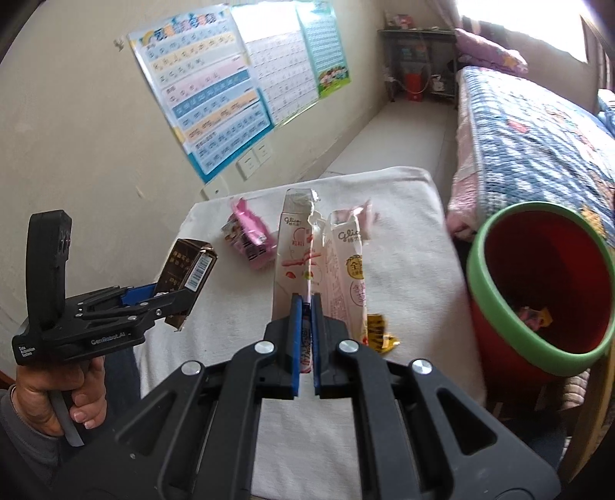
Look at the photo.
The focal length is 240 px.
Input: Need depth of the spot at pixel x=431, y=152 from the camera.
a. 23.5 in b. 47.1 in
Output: b
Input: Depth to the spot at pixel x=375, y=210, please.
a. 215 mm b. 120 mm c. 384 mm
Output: c
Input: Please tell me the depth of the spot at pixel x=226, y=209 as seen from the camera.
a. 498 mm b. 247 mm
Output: a
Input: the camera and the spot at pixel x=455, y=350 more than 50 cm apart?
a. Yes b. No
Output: b
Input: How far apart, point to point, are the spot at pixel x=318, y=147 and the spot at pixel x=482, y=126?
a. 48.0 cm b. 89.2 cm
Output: b
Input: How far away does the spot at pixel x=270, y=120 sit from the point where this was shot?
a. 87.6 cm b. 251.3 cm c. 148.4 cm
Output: a
